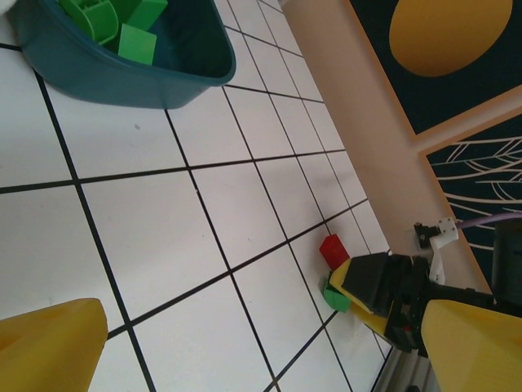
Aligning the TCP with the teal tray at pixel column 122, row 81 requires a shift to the left.
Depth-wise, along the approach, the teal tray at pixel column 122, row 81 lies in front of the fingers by 6.2 in.
